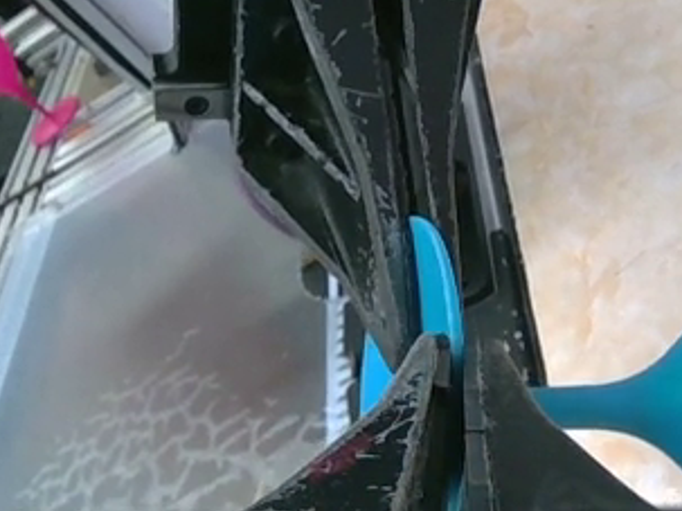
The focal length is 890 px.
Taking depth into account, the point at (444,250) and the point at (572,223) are 13.3 inches apart.
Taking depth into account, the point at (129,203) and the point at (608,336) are 21.3 inches apart.
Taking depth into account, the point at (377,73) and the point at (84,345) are 24.2 inches apart.
